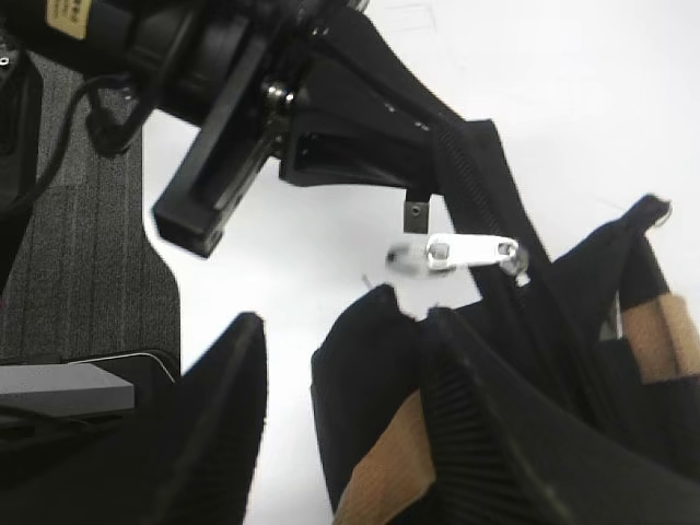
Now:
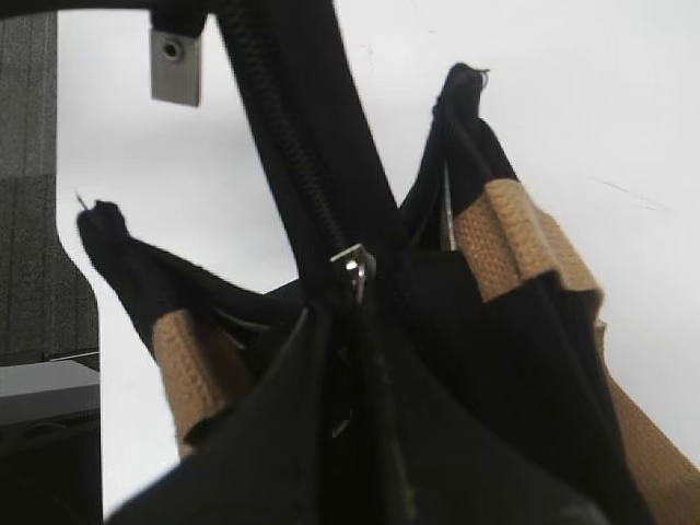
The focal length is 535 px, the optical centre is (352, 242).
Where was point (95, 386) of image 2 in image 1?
[116, 391]
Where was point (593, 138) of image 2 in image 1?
[603, 178]
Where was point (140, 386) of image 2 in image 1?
hidden
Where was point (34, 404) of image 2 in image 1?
[58, 405]
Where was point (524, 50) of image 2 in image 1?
[544, 101]
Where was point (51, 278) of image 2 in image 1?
[67, 288]
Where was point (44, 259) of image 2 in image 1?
[60, 270]
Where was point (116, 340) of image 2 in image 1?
[194, 333]
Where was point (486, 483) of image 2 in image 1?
on the gripper
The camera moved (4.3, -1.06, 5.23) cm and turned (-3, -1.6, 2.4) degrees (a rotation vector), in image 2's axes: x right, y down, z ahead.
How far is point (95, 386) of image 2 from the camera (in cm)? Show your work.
Same point in image 1: (116, 391)
Lens distortion: small
With the camera's turn undone = (116, 391) rotated by (3, 1.6, -2.4) degrees = (142, 369)
Parallax in x = 142 − 95 = 47 px
Pixels from centre = 142 − 352 = -210 px
Depth = (focal length × move right − pixels from centre × move ahead) / parallax = (535 × 4.3 − (-210) × 5.23) / 47 = (2300.5 − (-1098.3)) / 47 = 3398.8 / 47 = 72.3 cm
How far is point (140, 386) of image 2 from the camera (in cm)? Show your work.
Same point in image 1: hidden, so can't triangulate
Estimated depth ≈ 30.3 cm
